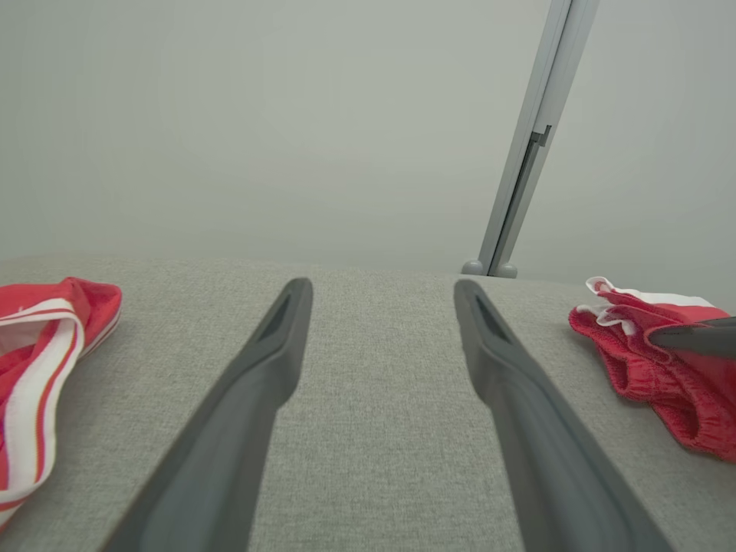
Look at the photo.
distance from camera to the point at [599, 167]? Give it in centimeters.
Roughly 62.4 cm from the viewpoint.
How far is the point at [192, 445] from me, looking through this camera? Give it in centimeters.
The point at [192, 445] sits about 6.3 cm away.
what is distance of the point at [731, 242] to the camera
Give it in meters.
Looks like 0.690 m.
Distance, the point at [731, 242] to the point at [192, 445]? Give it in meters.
Approximately 0.992 m.
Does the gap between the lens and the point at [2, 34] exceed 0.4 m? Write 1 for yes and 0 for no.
1
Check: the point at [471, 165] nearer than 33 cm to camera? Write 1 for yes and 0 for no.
0
